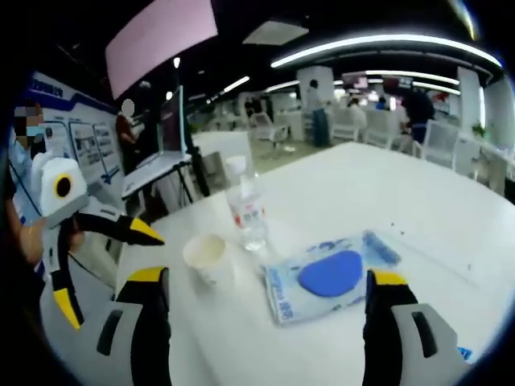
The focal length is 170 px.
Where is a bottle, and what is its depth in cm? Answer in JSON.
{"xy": [244, 197], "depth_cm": 26.0}
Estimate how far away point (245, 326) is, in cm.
18.6
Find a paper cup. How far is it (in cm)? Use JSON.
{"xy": [206, 253], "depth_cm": 24.9}
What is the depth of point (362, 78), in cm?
220.5
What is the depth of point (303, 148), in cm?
351.0
